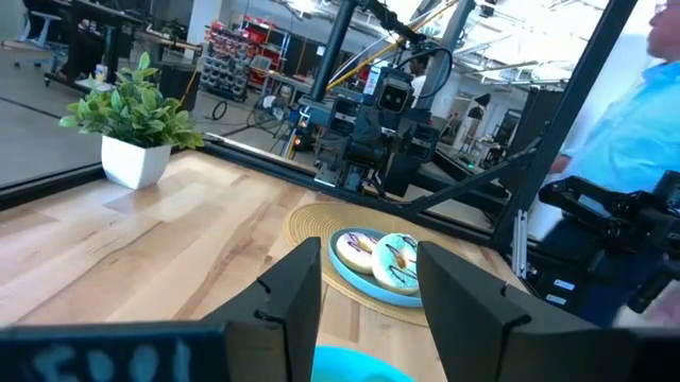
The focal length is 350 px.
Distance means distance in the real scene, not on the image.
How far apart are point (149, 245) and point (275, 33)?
3.758 m

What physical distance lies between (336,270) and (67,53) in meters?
3.948

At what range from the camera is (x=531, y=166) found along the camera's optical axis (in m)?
0.645

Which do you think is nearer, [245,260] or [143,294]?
[143,294]

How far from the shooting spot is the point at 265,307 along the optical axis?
6.3 centimetres

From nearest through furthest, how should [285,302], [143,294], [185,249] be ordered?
1. [285,302]
2. [143,294]
3. [185,249]

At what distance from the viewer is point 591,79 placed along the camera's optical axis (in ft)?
1.934

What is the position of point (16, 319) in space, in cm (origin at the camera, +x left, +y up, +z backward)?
(21.7, -8.4, -22.7)

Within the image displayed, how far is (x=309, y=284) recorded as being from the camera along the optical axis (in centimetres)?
7.8

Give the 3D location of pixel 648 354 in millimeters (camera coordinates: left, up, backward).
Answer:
(-33, -17, -37)

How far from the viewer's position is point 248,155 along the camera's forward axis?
0.634 metres

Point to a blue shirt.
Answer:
(638, 117)

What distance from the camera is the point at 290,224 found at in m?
0.441

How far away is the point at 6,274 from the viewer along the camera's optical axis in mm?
255

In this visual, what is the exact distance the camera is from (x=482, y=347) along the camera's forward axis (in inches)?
2.70

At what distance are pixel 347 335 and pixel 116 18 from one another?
3.836m

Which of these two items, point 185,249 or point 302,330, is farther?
point 185,249

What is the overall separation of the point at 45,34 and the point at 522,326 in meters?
4.432
